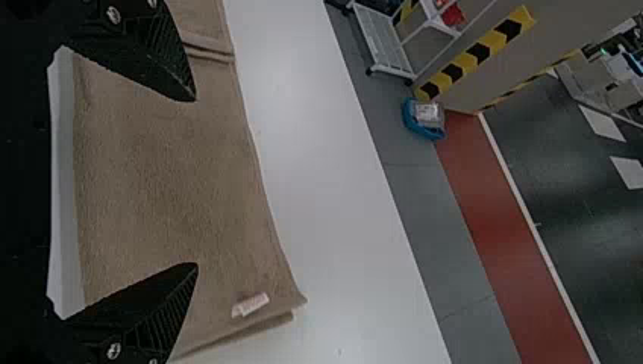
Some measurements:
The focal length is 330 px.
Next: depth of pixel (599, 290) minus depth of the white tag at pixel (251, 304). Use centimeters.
About 252.6 centimetres further away.
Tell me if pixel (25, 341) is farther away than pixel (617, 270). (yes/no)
No
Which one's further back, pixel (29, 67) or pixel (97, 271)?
That would be pixel (97, 271).
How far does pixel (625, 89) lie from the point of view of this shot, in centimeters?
Close to 609.8 centimetres.
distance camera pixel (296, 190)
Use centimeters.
That's 39.0 centimetres.
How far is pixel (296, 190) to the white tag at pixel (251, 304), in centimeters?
It's about 14.7 centimetres.
